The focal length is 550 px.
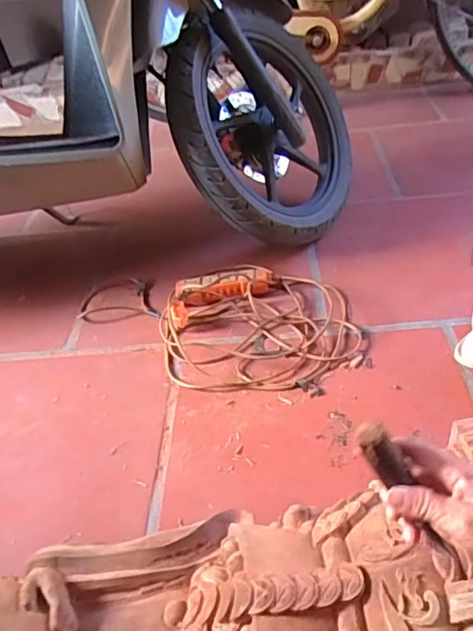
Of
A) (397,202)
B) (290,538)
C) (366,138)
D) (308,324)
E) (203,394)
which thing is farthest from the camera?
(366,138)

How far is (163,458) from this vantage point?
0.872 meters

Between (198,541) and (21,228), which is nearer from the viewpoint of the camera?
(198,541)

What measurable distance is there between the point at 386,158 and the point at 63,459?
122.9 cm

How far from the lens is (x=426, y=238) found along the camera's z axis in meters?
1.293

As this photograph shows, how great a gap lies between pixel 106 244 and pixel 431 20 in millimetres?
1513

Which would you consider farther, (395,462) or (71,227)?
(71,227)

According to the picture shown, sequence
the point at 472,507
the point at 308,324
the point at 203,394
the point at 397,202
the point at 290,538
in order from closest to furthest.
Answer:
the point at 472,507, the point at 290,538, the point at 203,394, the point at 308,324, the point at 397,202

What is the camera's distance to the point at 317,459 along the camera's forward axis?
2.736 ft

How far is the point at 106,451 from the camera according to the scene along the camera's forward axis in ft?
2.931

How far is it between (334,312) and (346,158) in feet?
1.600

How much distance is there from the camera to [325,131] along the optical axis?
53.56 inches

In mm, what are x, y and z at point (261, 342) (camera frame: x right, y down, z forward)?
(49, 53, 1062)

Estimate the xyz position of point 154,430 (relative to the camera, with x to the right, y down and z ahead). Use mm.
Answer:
(-136, 193, 921)

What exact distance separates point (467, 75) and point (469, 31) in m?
0.149

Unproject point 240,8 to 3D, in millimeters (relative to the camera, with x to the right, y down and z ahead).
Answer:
(10, -650, 1187)

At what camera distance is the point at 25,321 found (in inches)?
48.90

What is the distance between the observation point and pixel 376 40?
2.067 metres

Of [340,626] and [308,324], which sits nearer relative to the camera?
[340,626]

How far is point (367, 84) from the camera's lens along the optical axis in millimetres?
2125

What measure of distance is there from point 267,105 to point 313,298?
1.406 ft

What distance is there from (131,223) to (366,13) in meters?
1.042

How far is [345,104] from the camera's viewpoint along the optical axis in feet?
6.972
